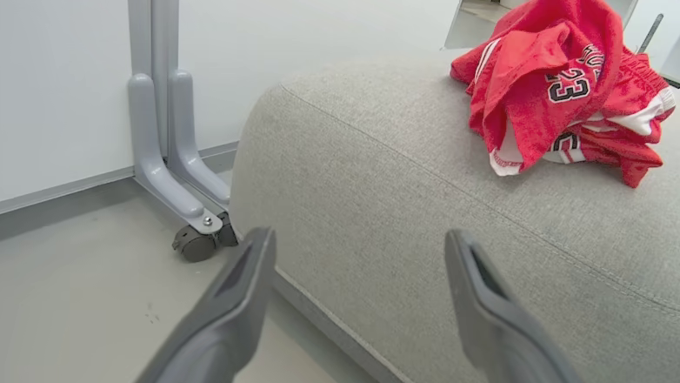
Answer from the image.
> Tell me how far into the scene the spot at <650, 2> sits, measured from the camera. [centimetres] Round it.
270cm.
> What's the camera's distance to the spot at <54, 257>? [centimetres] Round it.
62cm.
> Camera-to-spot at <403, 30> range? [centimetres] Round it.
116cm.
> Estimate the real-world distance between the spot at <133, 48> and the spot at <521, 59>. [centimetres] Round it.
54cm.
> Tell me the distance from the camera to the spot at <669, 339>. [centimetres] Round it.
30cm.
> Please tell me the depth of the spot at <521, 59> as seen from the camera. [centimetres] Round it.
37cm.
